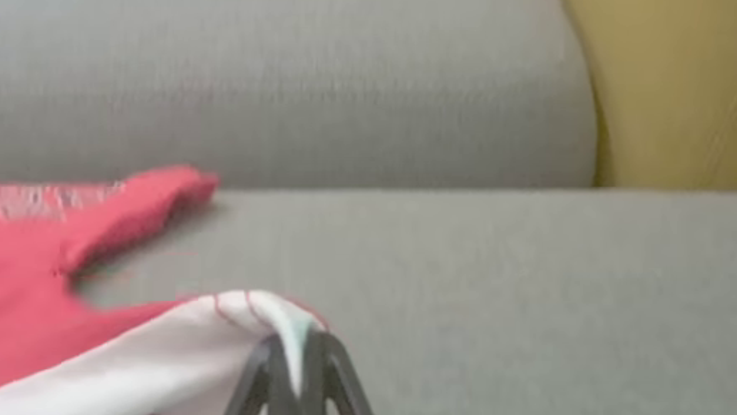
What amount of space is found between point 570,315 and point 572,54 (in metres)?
0.302

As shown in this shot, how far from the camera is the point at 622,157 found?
52.0cm

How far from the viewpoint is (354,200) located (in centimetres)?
33.5

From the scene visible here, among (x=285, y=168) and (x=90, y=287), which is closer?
(x=90, y=287)

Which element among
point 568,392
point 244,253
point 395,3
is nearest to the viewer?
point 568,392

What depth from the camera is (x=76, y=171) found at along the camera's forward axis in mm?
466

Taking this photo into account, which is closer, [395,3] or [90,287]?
[90,287]

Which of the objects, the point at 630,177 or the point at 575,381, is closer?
the point at 575,381

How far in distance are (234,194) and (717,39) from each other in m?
0.287

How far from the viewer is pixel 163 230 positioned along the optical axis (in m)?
0.300

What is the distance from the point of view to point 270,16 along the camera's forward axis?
0.499 metres

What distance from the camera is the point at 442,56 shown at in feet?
1.605

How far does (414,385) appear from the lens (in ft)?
0.761

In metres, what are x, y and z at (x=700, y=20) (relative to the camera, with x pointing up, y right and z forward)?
(0.105, 0.188, 0.438)

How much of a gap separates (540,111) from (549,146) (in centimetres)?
2.4

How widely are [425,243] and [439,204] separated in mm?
38

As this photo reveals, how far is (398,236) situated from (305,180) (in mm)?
183

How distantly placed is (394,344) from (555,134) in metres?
0.299

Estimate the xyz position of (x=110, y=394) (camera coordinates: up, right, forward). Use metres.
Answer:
(-0.040, -0.056, 0.143)

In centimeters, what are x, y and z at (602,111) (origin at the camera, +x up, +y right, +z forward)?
(6.7, 16.8, 54.5)

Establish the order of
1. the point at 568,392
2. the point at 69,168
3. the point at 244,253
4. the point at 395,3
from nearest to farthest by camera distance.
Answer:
the point at 568,392, the point at 244,253, the point at 69,168, the point at 395,3

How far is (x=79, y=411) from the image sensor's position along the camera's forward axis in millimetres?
141

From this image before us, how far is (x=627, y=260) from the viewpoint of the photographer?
0.302 m
